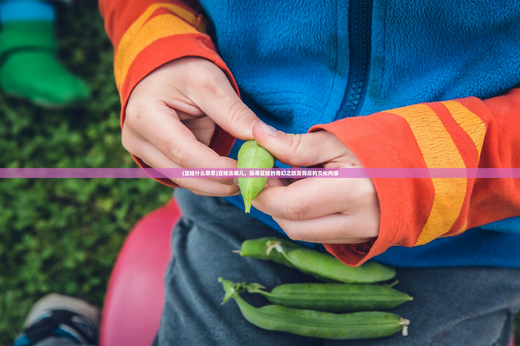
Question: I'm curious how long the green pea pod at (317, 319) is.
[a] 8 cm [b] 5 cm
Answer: a

